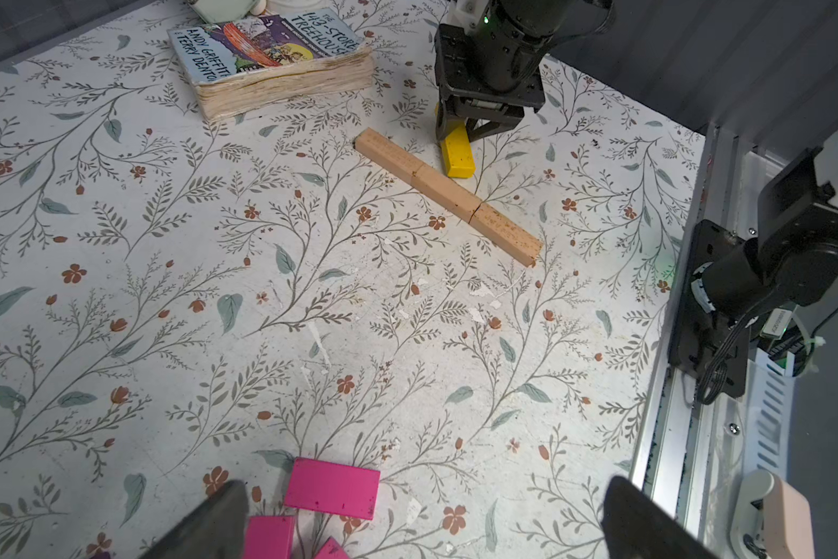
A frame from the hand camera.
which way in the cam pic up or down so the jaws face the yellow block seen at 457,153 Up
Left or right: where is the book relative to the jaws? Left
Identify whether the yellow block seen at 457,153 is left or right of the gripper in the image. Right
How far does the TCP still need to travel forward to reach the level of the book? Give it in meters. Approx. 0.392 metres
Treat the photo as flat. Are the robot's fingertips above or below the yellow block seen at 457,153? Below
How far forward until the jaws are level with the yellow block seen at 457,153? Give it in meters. Approx. 0.350 metres
